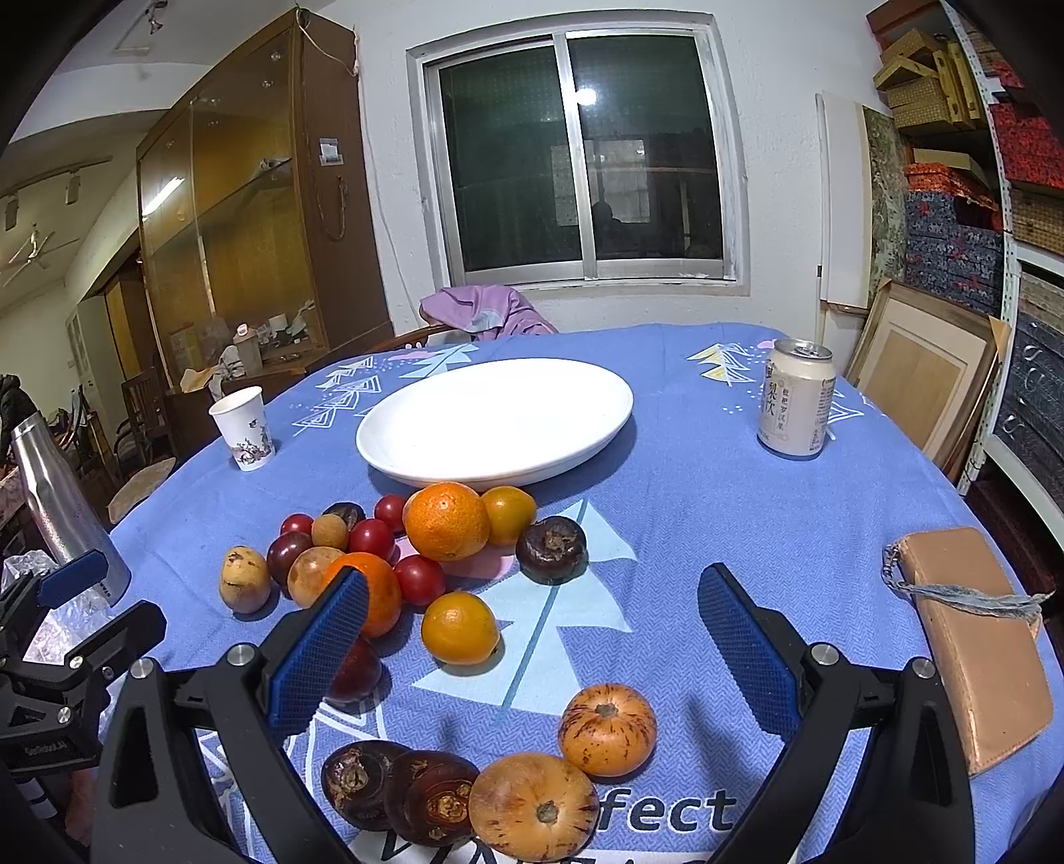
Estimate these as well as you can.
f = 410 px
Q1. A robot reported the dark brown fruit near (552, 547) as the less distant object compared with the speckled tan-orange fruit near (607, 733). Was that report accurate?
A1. no

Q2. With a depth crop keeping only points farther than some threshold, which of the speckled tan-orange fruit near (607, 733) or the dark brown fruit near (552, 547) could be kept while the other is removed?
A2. the dark brown fruit

